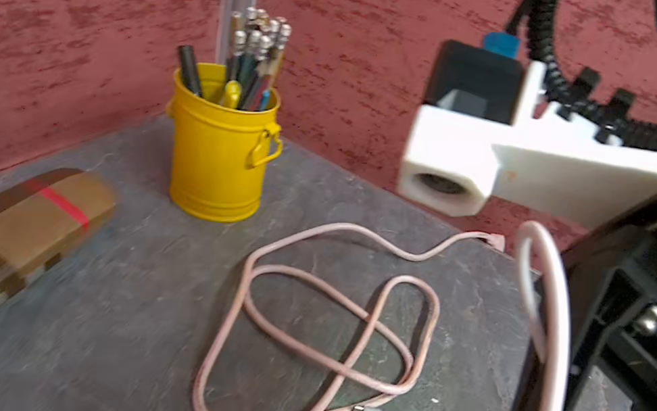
Looking from the camera, how much further away is pixel (239, 391) than pixel (656, 154)? Tell me briefly.
About 7.9 inches.
How much farther than pixel (401, 321) is pixel (248, 3) from the camera? Tell me briefly.
10.3 inches, approximately.
What's the depth of pixel (151, 80) in this frame? Tell me briefly.
Its depth is about 24.5 inches.
